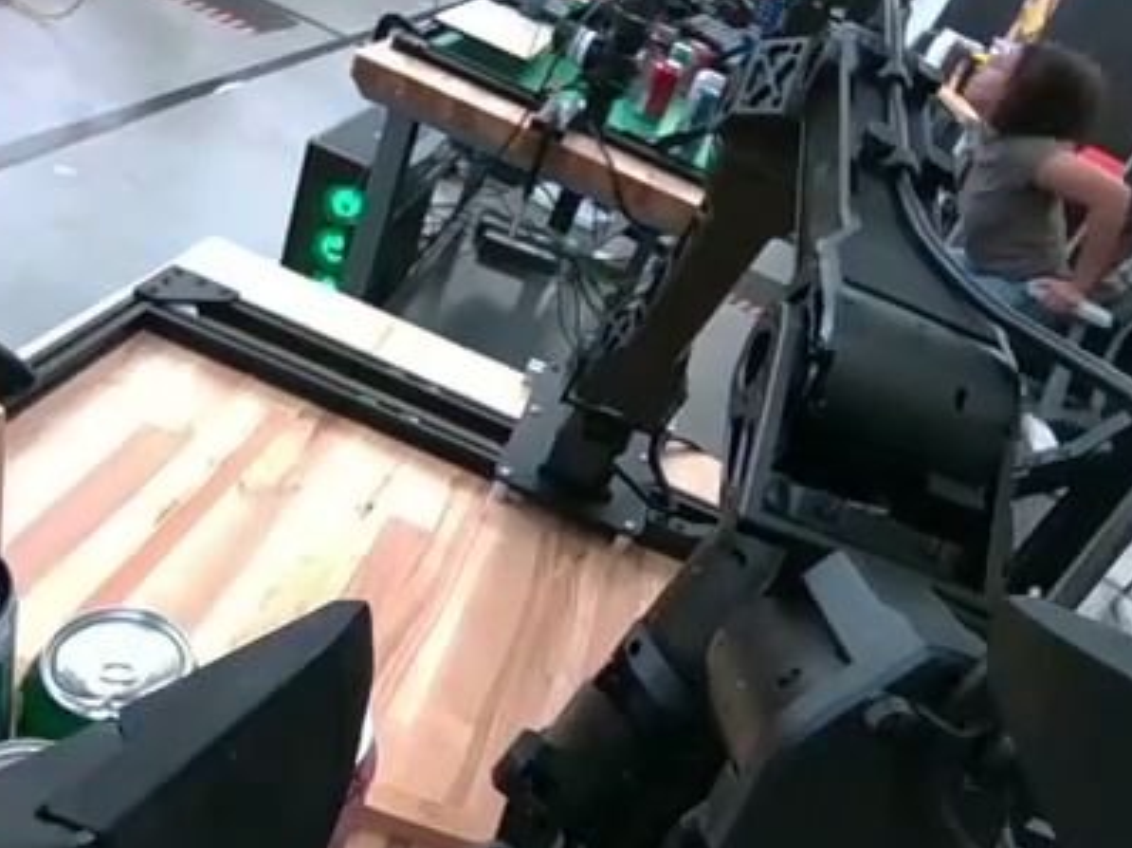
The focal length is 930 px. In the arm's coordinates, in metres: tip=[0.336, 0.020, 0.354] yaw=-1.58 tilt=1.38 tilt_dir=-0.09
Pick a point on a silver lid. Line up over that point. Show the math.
Silver lid: at (118, 655)
Going straight down, the gripper lands: below the picture
Offset right in the picture ≈ -0.123 m
Offset up in the picture ≈ 0.180 m
Picture right, in the arm's axes = (cos(yaw), sin(yaw)) = (cos(-1.58), sin(-1.58)) = (-0.009, -1.000)
Picture up, in the arm's axes = (-sin(yaw), cos(yaw)) = (1.000, -0.009)
Move = offset right * picture right + offset up * picture up = -0.123 * (-0.009, -1.000) + 0.180 * (1.000, -0.009) = (0.181, 0.121) m
New position = tip + move = (0.336, 0.020) + (0.181, 0.121) = (0.517, 0.141) m
Distance to move = sqrt(0.181^2 + 0.121^2) = 0.218 m
Lined up to begin with (within 0.02 m)? 0.218 >= 0.02, so no
